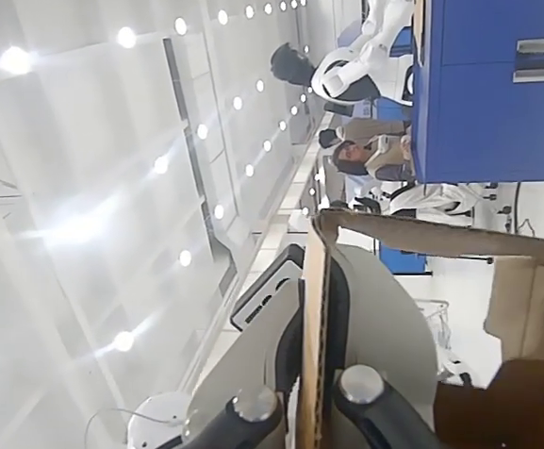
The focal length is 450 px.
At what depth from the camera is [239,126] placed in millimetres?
7365

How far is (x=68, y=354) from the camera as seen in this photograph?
452.7cm

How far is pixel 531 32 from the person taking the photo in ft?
3.50

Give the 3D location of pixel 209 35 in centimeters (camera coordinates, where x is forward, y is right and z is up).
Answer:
(699.3, -82.4, 274.2)

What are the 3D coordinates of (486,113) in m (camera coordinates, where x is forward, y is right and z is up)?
(1.152, 0.556, 0.278)

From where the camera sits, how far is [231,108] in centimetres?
725.6

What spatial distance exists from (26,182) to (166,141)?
2.03 metres

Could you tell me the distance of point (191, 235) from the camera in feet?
20.55

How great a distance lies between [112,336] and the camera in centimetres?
496.7

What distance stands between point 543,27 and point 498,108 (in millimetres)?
195

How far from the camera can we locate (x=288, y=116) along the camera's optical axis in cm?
810.9

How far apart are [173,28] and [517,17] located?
5.99 m

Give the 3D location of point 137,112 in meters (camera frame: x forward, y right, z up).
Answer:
(5.689, -1.548, 1.327)

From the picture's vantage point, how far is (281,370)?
9.9 centimetres

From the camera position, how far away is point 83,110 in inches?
198.44
